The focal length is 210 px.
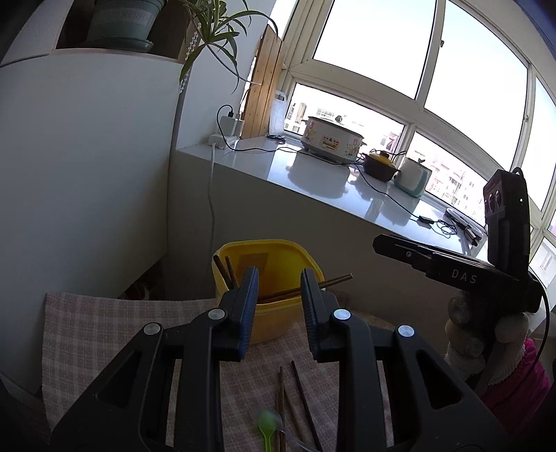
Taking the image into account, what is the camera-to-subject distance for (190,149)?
0.46 m

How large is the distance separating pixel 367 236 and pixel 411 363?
1.280ft

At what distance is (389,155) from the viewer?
2.868ft

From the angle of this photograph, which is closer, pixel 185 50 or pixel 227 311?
pixel 227 311

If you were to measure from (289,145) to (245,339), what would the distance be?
881 mm

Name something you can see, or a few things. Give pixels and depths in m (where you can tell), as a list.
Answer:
- yellow tub (268, 323): 0.259 m
- green spoon (266, 422)
- checked cloth (87, 330)

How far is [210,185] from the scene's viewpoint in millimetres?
424

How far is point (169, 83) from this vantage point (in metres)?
0.33

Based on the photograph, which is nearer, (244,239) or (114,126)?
(114,126)

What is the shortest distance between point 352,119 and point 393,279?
34.92 inches

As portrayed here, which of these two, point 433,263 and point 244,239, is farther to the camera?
point 244,239

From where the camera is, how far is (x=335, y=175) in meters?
0.65

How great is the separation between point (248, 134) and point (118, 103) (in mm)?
562

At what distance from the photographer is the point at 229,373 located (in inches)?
9.79

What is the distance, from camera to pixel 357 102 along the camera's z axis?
930 mm

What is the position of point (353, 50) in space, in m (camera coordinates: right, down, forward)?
(0.385, -0.875, 0.801)

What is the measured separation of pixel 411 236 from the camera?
405mm

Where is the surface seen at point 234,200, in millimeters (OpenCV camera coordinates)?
(-94, -41, 451)
